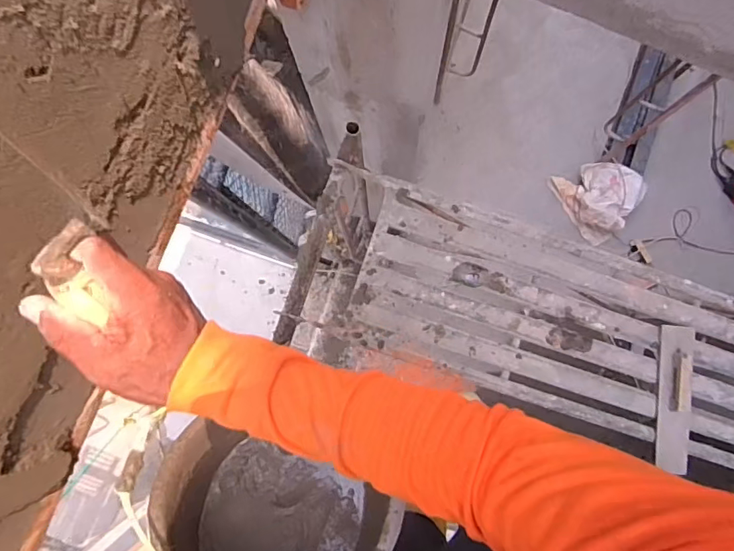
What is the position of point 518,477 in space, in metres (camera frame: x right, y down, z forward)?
(0.102, 0.135, 0.308)

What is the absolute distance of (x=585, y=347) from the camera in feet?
4.209

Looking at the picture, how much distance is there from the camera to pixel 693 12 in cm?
70.6

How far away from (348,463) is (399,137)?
4.706 ft

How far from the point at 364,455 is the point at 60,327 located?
0.220 m

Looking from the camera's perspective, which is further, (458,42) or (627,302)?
(458,42)

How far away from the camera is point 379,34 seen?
1.133 m

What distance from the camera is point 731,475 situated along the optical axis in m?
1.209

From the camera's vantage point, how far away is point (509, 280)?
131.8 cm

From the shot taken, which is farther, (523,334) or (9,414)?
(523,334)

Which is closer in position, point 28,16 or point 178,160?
point 28,16

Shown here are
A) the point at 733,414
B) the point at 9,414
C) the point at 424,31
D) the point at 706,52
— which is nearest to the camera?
the point at 9,414

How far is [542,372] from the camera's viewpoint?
4.206 feet

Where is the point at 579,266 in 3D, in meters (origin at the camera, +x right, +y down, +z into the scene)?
(0.605, -0.023, 1.309)

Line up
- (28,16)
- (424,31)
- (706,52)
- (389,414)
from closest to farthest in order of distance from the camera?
1. (389,414)
2. (28,16)
3. (706,52)
4. (424,31)

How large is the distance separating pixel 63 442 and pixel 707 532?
81.5 cm

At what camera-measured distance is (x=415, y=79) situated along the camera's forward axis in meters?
1.279

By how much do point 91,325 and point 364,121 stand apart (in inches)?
56.41

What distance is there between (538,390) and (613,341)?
252 millimetres

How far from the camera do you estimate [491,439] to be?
1.145 ft

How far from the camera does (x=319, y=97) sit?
5.210 ft

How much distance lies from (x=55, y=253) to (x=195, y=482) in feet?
1.433

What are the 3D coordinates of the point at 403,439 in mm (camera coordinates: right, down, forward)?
(29, 125, 361)
